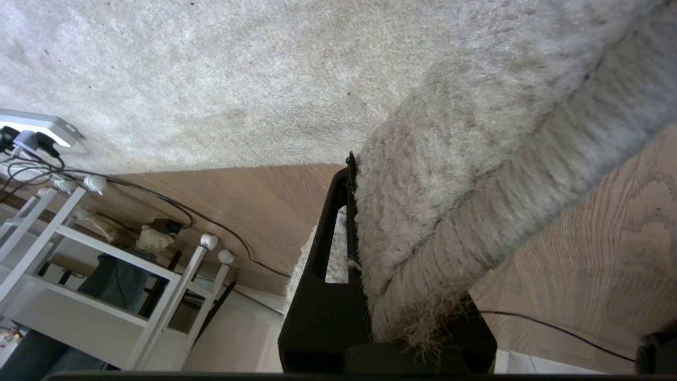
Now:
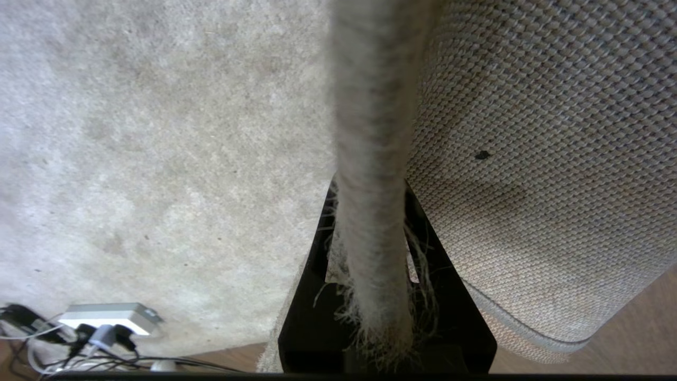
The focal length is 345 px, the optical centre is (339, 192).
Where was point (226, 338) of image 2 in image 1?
[142, 163]
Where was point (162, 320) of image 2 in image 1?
[83, 137]
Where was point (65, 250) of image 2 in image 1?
out of view
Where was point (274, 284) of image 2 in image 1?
[169, 119]
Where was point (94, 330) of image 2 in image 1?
[17, 133]
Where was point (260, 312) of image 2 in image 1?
[163, 143]
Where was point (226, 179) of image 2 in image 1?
[103, 9]
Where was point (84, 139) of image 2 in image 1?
out of view
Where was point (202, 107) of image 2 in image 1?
out of view
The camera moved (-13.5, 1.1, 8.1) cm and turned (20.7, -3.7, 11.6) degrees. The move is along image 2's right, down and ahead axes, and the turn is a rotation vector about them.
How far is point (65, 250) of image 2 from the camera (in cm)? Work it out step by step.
Same point in image 1: out of view, so can't triangulate
Depth by eye ≈ 47.5 cm
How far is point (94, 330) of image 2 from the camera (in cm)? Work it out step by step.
Same point in image 1: (17, 133)
Lens distortion: small
Without the rotation = (17, 133) rotated by (-20.7, 3.7, -11.6) degrees = (53, 321)
Parallax in x = 53 - 94 = -41 px
Pixels from centre = 53 - 339 = -286 px
Depth = (focal length × move right - pixels from centre × move ahead) / parallax = (345 × (-13.5) - (-286) × 8.1) / (-41) = (-4657.5 - (-2316.6)) / (-41) = -2340.9 / (-41) = 57.1 cm
